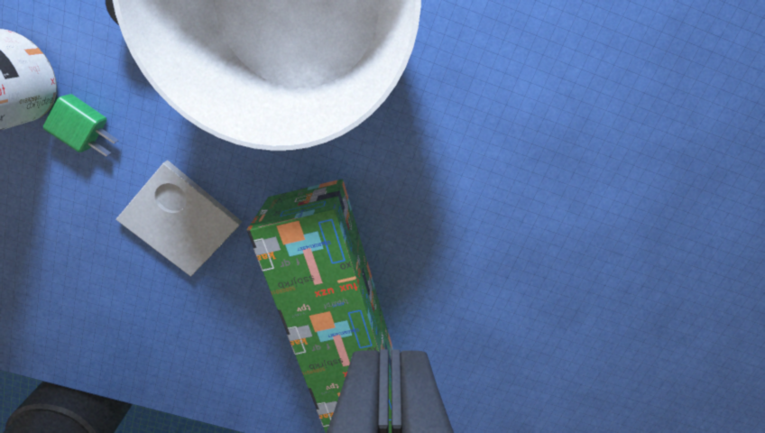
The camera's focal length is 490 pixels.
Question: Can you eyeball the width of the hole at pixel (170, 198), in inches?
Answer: roughly 1.0 inches

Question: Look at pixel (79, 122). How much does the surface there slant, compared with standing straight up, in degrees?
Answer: roughly 89 deg

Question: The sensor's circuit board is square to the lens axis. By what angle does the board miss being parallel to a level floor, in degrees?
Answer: roughly 22 deg

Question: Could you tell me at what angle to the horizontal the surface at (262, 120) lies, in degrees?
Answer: roughly 78 deg

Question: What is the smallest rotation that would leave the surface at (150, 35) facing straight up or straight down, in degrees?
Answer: roughly 79 deg

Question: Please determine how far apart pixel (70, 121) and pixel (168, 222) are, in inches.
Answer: roughly 3.9 inches

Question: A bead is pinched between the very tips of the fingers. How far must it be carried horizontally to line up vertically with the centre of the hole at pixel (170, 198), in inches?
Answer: roughly 7.1 inches

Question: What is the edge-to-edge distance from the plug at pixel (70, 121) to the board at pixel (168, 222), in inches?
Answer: roughly 1.3 inches

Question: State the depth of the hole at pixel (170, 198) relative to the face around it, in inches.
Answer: roughly 0.2 inches

